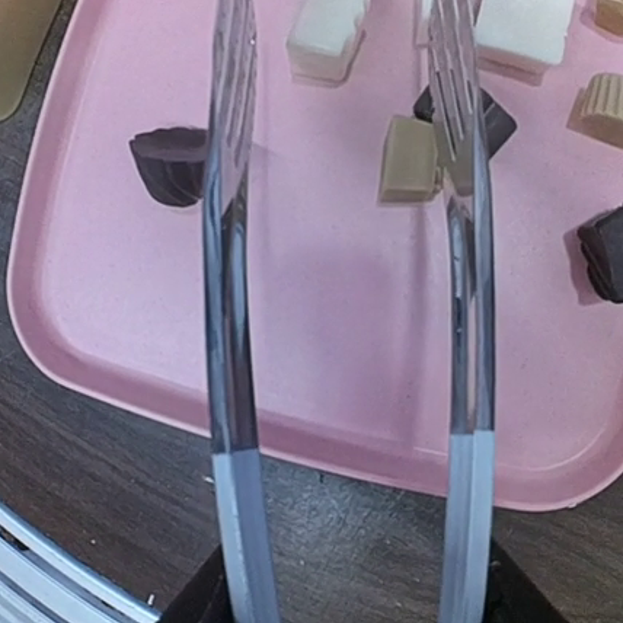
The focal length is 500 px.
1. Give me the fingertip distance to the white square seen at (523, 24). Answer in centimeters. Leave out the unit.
14.4
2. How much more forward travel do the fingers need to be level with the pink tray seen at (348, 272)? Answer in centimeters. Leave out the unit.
7.5
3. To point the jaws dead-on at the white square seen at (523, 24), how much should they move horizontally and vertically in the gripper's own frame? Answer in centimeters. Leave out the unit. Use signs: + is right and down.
[4.8, -10.8]
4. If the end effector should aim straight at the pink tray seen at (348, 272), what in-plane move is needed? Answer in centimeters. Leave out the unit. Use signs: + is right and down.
[-0.3, -3.2]
